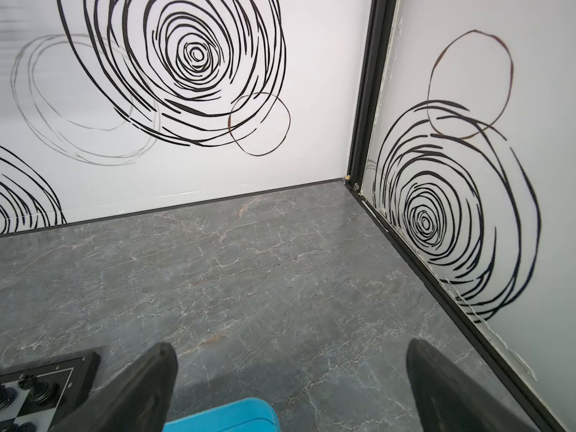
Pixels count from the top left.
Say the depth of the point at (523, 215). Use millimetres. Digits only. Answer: 258
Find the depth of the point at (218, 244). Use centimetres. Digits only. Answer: 40.3
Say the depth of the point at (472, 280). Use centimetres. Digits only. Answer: 33.3
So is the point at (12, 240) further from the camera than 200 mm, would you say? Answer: Yep
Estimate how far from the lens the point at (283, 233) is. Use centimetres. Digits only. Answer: 41.7
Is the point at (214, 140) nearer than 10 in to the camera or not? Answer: Nope
